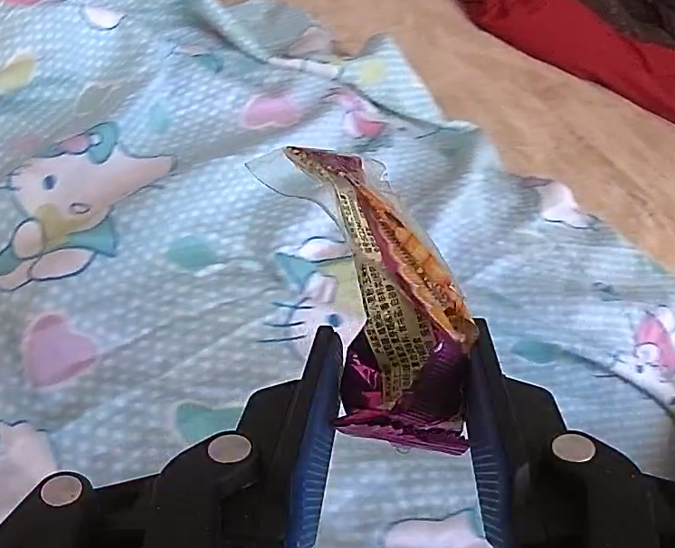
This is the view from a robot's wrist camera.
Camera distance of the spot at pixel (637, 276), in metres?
0.342 m
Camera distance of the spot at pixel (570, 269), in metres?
0.337 m
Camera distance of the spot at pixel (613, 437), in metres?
0.260 m
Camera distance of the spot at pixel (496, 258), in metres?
0.322 m
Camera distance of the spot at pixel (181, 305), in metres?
0.242 m
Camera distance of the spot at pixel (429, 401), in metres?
0.110 m
